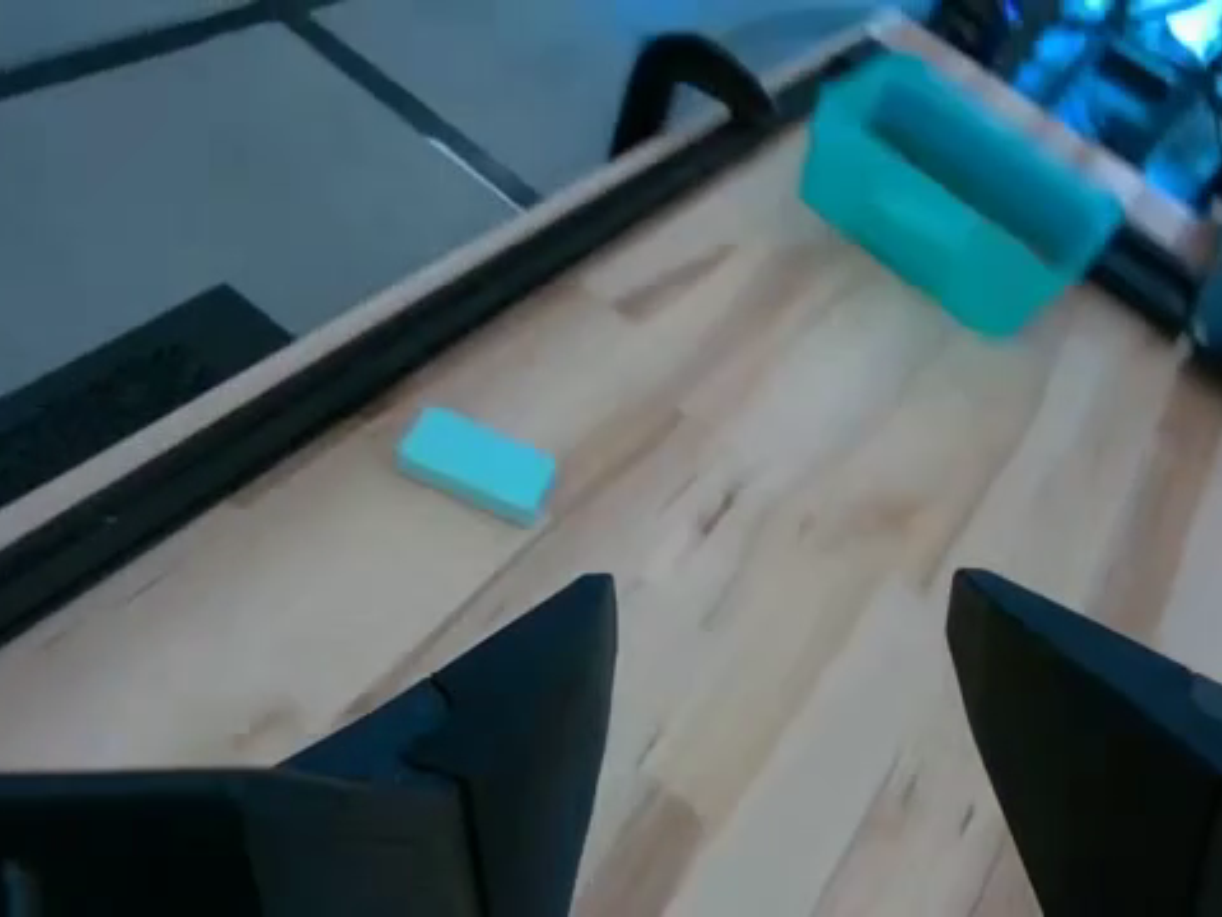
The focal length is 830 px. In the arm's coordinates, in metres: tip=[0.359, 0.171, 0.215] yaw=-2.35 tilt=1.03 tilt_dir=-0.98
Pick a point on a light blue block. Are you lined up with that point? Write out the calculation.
Light blue block: pixel (477, 464)
Spot straight below the gripper: (539, 901)
Offset right in the picture ≈ -0.048 m
Offset up in the picture ≈ 0.158 m
Picture right, in the arm's axes = (cos(yaw), sin(yaw)) = (cos(-2.35), sin(-2.35)) = (-0.703, -0.711)
Picture up, in the arm's axes = (-sin(yaw), cos(yaw)) = (0.711, -0.703)
Move = offset right × picture right + offset up × picture up = -0.048 × (-0.703, -0.711) + 0.158 × (0.711, -0.703) = (0.146, -0.077) m
Target = tip + move = (0.359, 0.171) + (0.146, -0.077) = (0.505, 0.094) m
Distance to move = √(0.146² + (-0.077)²) = 0.165 m
Lined up (within 0.02 m)? 0.165 ≥ 0.02, so no
